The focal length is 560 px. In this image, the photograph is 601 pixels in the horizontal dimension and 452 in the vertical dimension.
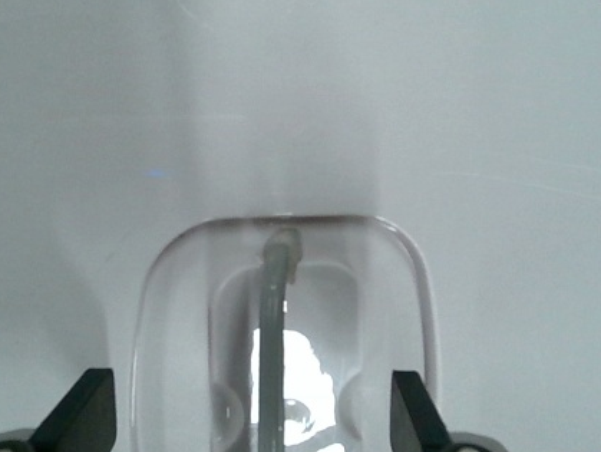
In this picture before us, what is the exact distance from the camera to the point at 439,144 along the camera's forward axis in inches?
6.93

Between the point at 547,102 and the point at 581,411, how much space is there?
0.11 metres

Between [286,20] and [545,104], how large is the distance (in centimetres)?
8.9

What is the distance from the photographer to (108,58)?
15.3 centimetres

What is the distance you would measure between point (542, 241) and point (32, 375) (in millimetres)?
166

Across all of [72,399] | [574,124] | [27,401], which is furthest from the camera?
[574,124]

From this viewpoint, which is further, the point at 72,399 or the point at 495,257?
the point at 495,257

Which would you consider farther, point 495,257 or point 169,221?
point 495,257

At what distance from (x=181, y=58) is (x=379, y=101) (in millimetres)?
61

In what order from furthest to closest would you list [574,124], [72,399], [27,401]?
[574,124]
[27,401]
[72,399]

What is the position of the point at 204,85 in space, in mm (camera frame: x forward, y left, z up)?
(160, 28, 41)

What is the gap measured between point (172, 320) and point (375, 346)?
0.07m

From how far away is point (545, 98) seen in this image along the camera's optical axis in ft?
0.59

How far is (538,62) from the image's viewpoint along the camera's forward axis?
0.18 metres

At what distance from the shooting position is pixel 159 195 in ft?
0.53

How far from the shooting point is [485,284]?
186mm

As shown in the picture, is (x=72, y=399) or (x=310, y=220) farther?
(x=310, y=220)

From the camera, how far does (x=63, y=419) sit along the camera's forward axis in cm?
12.7

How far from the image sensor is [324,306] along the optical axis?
6.96 inches

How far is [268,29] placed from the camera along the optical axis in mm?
161

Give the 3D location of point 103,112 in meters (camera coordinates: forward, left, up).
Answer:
(0.155, 0.056, 0.032)

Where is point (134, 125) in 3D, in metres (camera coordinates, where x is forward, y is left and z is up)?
(0.158, 0.048, 0.029)

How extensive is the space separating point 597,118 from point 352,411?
126 mm
